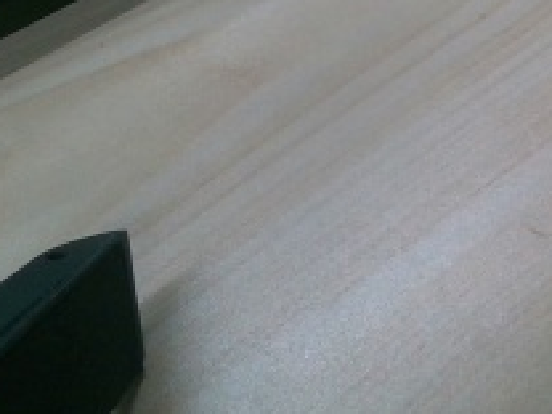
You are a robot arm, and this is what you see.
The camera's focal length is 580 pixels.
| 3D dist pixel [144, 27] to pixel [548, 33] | 11.4 centimetres. |
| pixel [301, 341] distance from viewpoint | 12.1 centimetres. |
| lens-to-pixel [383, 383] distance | 11.4 centimetres. |
